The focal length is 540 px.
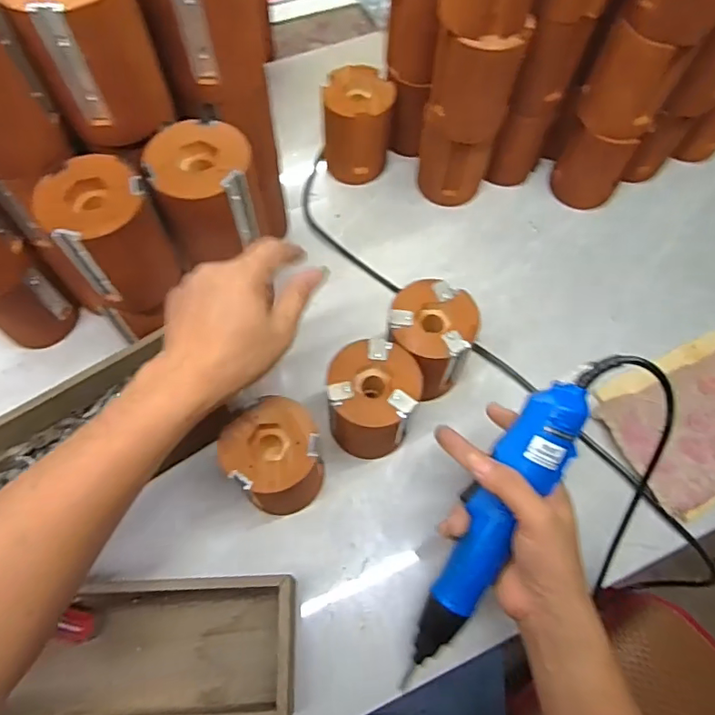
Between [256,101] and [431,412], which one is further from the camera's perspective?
[431,412]

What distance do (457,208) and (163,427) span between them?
0.464m

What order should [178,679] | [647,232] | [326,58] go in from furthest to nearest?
[326,58] → [647,232] → [178,679]

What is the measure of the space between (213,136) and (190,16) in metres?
0.076

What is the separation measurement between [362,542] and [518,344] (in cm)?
25.9

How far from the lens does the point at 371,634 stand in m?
0.443

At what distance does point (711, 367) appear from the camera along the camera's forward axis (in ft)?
1.785

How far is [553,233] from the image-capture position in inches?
25.49

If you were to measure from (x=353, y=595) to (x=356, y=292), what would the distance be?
314 mm

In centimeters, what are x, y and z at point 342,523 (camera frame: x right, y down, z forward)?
(-1.4, 15.6, 49.3)

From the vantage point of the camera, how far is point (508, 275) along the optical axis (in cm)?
62.1

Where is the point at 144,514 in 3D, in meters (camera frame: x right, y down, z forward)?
(-0.196, 0.146, 0.487)

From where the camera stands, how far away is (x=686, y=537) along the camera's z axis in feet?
1.567

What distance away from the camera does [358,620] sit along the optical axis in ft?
1.470

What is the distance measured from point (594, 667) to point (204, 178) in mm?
437

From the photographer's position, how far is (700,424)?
509 millimetres

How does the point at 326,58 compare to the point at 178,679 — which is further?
the point at 326,58

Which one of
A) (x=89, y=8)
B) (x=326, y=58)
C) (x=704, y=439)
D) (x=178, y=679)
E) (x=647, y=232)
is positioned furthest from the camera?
(x=326, y=58)

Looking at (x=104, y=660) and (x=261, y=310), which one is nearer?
(x=261, y=310)

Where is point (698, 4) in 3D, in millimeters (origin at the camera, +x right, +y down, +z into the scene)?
(283, -292, 461)

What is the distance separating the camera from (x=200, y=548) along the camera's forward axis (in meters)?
0.476

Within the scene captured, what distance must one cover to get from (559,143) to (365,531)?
1.650 ft

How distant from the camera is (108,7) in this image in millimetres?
346
